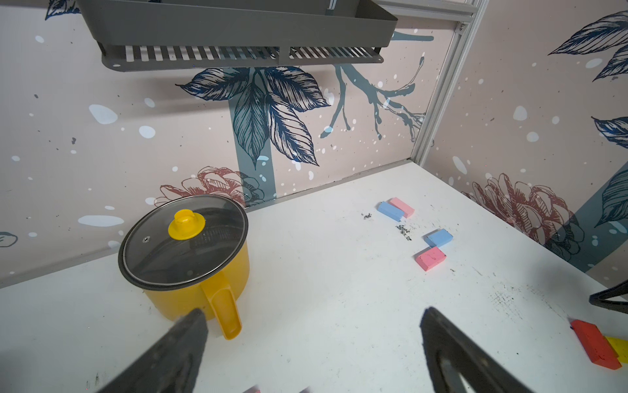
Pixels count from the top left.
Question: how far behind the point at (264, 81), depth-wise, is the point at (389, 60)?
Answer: Depth difference is 121 mm.

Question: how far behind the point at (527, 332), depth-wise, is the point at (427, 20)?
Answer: Depth difference is 189 mm.

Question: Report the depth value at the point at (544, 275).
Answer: 469 mm.

